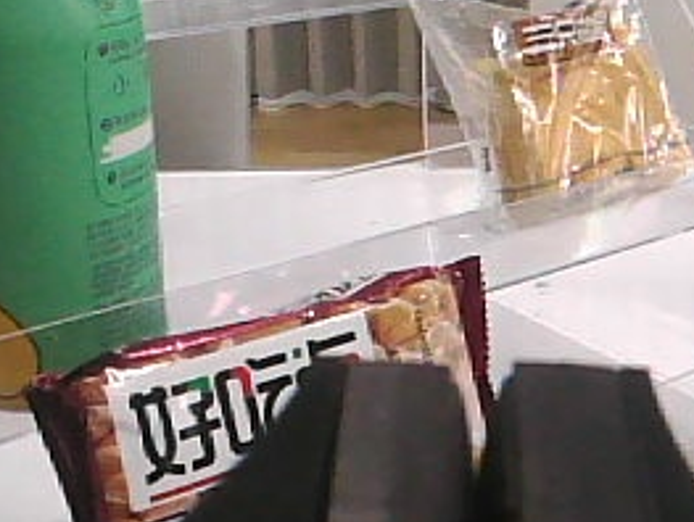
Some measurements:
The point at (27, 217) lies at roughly 0.375 m from the camera.
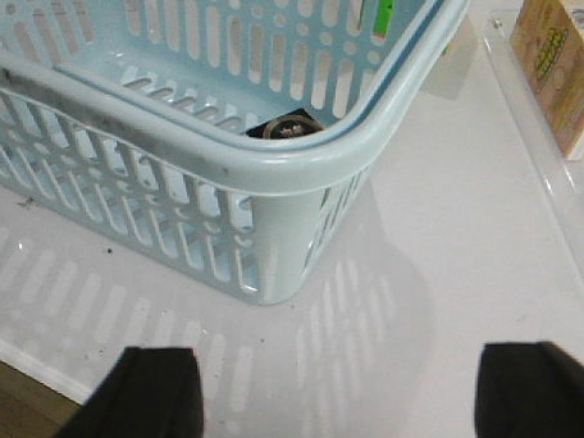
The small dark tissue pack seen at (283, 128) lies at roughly 0.475 m from the camera.
